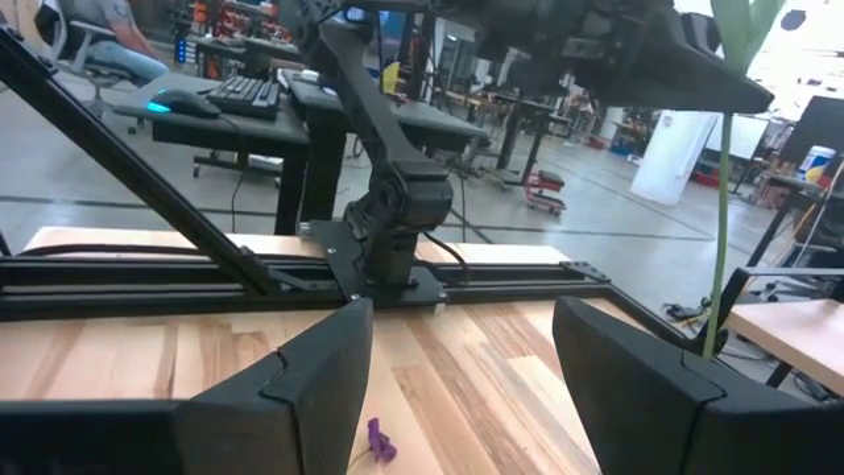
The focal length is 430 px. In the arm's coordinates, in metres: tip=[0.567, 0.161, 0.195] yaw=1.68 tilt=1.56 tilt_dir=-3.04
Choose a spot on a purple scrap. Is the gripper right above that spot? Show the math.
Purple scrap: pixel (380, 442)
Spot straight below the gripper: below the picture
Error right in the picture ≈ 0.010 m
Error up in the picture ≈ 0.147 m
Picture right, in the arm's axes = (cos(yaw), sin(yaw)) = (cos(1.68), sin(1.68)) = (-0.109, 0.994)
Picture up, in the arm's axes = (-sin(yaw), cos(yaw)) = (-0.994, -0.109)
Move = error right × picture right + error up × picture up = 0.010 × (-0.109, 0.994) + 0.147 × (-0.994, -0.109) = (-0.147, -0.006) m
Target = tip + move = (0.567, 0.161) + (-0.147, -0.006) = (0.420, 0.155) m
Distance to move = √((-0.147)² + (-0.006)²) = 0.147 m
Lined up (within 0.02 m)? 0.147 ≥ 0.02, so no
